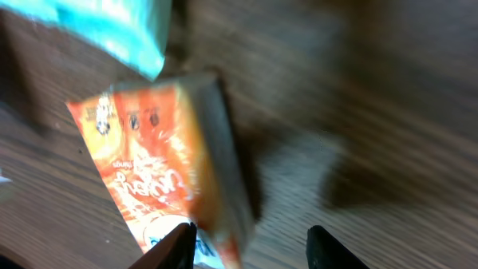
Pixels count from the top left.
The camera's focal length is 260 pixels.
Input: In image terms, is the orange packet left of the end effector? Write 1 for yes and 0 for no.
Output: 1
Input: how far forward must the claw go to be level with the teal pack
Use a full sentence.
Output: The forward offset of the teal pack from the gripper's fingertips along the tool axis is 0.9 centimetres.
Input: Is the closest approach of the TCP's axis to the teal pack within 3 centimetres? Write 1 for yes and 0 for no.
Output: 0
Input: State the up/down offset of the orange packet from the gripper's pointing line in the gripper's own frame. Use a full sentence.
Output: Viewed through the wrist-mounted camera, the orange packet is displaced vertically from the gripper's boresight by 3.0 centimetres up.
